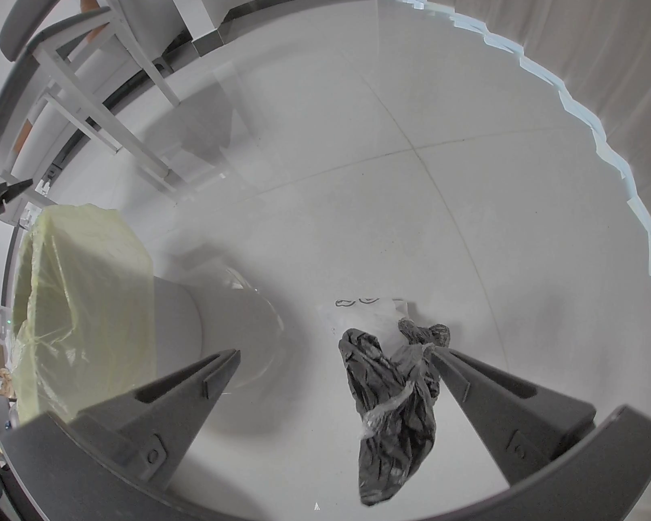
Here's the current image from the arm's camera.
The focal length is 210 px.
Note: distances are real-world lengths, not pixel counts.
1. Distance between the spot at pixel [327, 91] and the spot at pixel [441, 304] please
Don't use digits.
Fifty centimetres.
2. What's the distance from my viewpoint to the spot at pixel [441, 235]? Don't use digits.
Twenty-seven centimetres.
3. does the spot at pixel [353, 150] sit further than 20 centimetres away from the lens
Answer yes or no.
Yes.
